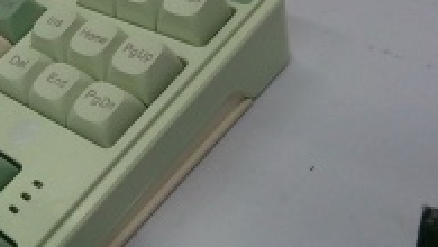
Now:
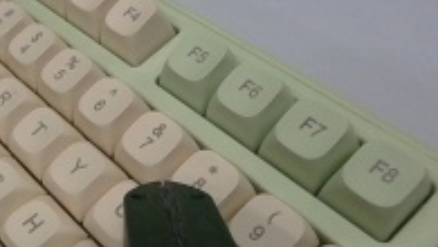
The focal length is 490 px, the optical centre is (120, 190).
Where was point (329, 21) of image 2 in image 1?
out of view
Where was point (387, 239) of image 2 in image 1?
out of view
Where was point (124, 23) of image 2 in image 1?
out of view
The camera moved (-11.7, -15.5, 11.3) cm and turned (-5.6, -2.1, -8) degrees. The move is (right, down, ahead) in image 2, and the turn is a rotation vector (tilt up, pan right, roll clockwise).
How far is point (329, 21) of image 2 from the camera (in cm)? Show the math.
In image 1: out of view, so can't triangulate
Depth by eye ≈ 18.9 cm
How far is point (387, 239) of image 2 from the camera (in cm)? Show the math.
In image 1: out of view, so can't triangulate
Depth by eye ≈ 11.0 cm
